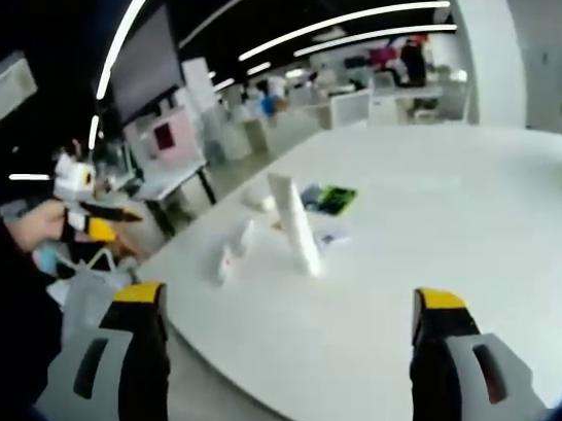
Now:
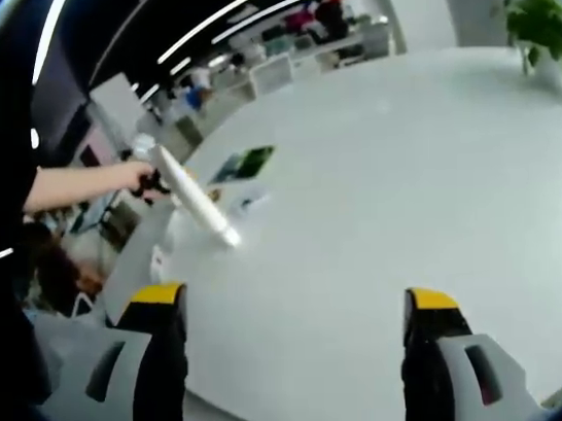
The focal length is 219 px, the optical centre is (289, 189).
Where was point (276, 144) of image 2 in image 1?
[358, 188]
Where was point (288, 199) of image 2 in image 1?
[367, 247]
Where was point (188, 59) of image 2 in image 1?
[268, 64]
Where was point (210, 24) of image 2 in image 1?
[297, 36]
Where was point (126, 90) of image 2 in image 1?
[203, 75]
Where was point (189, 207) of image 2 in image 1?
[291, 234]
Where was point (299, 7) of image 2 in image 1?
[384, 41]
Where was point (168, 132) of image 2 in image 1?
[234, 128]
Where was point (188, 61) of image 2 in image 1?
[267, 66]
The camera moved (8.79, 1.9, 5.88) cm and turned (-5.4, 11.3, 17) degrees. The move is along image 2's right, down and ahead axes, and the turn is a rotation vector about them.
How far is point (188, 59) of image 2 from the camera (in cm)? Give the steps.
In image 1: (268, 64)
Lens distortion: too large to triangulate
Estimated depth ≈ 435.8 cm
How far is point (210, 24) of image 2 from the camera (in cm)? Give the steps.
In image 1: (297, 36)
Lens distortion: too large to triangulate
Estimated depth ≈ 389.2 cm
